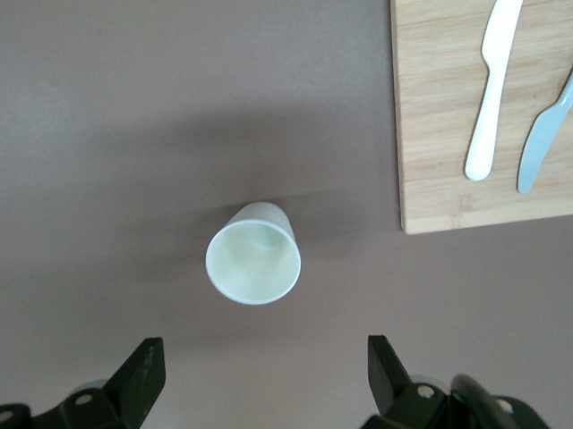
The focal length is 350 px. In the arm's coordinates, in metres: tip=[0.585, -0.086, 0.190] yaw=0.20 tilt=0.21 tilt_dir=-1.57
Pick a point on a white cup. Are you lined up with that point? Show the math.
White cup: pixel (253, 255)
Where the gripper would land: (283, 219)
Offset right in the picture ≈ -0.030 m
Offset up in the picture ≈ -0.039 m
Picture right, in the arm's axes = (cos(yaw), sin(yaw)) = (cos(0.20), sin(0.20)) = (0.980, 0.199)
Picture up, in the arm's axes = (-sin(yaw), cos(yaw)) = (-0.199, 0.980)
Move = offset right * picture right + offset up * picture up = -0.030 * (0.980, 0.199) + (-0.039) * (-0.199, 0.980) = (-0.022, -0.044) m
New position = tip + move = (0.585, -0.086) + (-0.022, -0.044) = (0.563, -0.130) m
Length of the move = sqrt((-0.022)^2 + (-0.044)^2) = 0.049 m
Lined up (within 0.02 m)? 0.049 >= 0.02, so no
